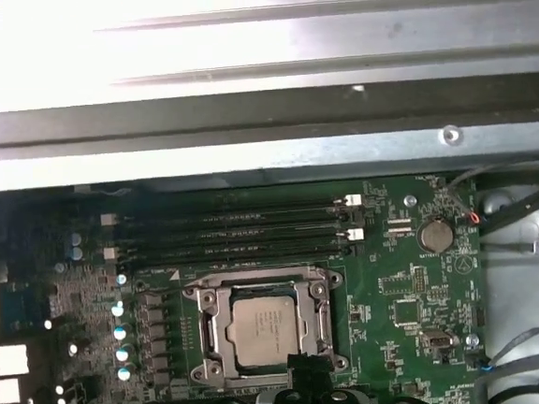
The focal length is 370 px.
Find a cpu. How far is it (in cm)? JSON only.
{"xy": [264, 324], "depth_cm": 23.6}
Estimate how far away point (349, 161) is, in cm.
9.2
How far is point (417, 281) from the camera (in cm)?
24.5
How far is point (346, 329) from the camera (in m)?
0.245
